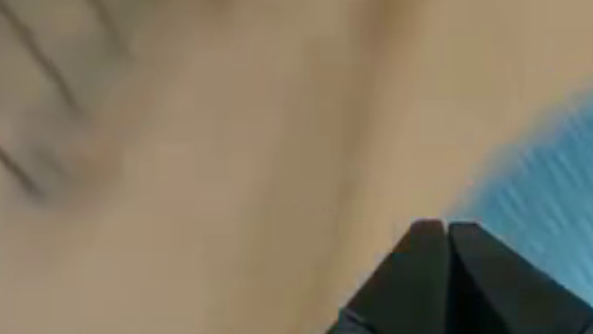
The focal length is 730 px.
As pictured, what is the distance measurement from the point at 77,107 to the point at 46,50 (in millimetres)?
34

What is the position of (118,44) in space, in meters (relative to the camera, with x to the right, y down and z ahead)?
(-0.066, -0.047, 0.281)

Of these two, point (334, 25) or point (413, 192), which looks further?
point (334, 25)

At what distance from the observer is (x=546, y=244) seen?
20.1 cm

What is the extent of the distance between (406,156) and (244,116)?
0.059 metres

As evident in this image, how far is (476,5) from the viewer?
25.0 centimetres

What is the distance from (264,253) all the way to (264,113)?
5.1 centimetres

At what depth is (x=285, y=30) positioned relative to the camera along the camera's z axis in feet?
0.870

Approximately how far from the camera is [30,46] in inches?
11.51

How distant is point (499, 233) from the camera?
20.7 centimetres

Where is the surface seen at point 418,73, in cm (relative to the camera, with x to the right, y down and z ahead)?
(4.1, -3.2, 24.2)

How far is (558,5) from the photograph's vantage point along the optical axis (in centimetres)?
24.1

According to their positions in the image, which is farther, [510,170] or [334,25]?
[334,25]

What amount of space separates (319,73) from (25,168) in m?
0.105

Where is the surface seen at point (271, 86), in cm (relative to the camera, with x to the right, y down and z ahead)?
(-0.8, -2.8, 25.4)

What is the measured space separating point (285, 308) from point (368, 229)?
0.109 ft

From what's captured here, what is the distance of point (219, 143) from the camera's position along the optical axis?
0.812 ft

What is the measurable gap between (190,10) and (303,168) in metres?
0.087

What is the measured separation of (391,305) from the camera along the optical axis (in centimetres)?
7.7

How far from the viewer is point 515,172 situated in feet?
0.703

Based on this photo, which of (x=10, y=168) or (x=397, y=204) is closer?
(x=397, y=204)
